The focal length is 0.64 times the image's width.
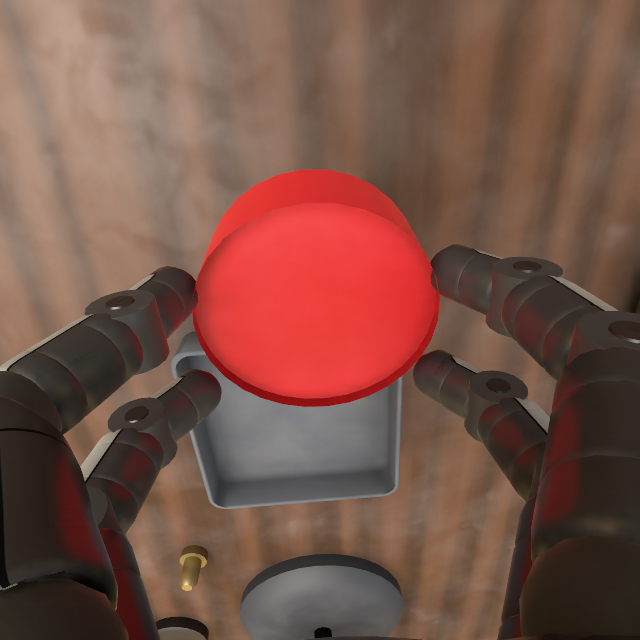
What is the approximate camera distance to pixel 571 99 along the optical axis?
199mm

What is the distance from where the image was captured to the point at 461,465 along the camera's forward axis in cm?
31.4

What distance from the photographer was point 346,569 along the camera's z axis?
350mm

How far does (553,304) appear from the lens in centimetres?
8.8

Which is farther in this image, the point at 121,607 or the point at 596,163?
the point at 596,163

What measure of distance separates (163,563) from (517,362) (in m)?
0.326

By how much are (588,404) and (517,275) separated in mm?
47

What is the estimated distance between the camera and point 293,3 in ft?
0.579

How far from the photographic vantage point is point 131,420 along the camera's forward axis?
11.9 centimetres

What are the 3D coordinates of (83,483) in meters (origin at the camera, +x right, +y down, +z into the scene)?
(-0.035, 0.024, 0.063)

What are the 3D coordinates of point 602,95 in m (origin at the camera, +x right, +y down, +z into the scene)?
(0.133, -0.106, 0.198)

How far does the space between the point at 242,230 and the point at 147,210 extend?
0.414 feet

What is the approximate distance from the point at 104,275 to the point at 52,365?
16.7cm

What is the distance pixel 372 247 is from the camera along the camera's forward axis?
0.118 meters

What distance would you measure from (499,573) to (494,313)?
37.9 centimetres

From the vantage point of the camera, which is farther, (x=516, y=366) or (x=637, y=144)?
(x=516, y=366)

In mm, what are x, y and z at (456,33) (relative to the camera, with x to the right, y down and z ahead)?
(60, -126, 184)

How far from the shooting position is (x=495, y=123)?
7.96 inches

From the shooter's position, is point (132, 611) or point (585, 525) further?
point (132, 611)

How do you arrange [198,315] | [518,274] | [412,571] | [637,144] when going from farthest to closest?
[412,571] > [637,144] > [198,315] > [518,274]

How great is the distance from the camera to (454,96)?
0.643ft

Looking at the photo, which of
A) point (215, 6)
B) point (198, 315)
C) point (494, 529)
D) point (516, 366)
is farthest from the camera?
point (494, 529)

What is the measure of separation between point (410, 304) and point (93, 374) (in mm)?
88
